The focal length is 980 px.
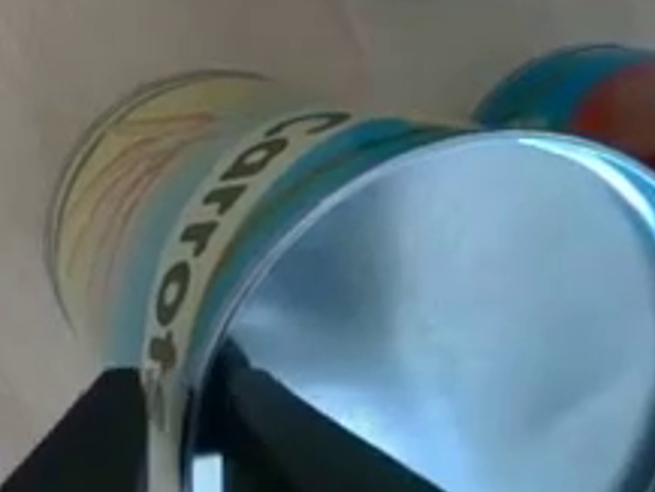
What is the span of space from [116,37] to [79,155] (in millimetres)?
24

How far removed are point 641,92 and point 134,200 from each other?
0.095 metres

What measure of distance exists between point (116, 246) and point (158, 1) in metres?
0.064

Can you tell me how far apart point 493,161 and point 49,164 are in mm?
98

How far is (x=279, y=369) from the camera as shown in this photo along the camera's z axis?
11.7 centimetres

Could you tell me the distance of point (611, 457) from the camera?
134mm

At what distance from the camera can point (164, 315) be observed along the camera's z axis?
0.117m

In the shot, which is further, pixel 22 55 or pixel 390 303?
pixel 22 55

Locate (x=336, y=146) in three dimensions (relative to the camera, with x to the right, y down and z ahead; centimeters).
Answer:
(0.0, -1.2, 11.8)

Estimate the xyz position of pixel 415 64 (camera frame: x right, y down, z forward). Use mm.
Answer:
(16, -37, 211)

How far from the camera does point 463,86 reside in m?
0.217

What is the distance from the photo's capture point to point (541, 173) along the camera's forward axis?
12.1 cm

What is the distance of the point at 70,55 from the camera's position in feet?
0.600

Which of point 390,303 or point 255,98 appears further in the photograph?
point 255,98

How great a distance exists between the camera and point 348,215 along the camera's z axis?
0.378 feet

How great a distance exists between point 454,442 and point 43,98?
0.103 meters

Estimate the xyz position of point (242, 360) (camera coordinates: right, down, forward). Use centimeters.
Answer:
(-1.0, 1.3, 11.2)

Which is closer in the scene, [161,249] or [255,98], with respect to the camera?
[161,249]

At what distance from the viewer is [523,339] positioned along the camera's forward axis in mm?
126

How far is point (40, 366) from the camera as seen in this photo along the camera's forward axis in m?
0.194

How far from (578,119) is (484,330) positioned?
0.274ft
